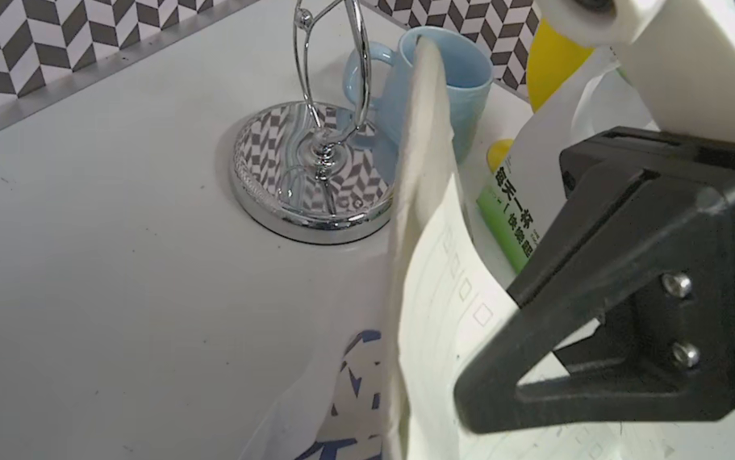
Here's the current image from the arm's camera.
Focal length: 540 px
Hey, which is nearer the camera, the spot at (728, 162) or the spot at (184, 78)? The spot at (728, 162).
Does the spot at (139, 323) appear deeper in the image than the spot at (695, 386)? Yep.
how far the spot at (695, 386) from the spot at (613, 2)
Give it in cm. 10.1 cm.
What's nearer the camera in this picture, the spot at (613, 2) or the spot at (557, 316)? The spot at (613, 2).
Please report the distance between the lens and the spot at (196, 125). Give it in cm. 50.3 cm.
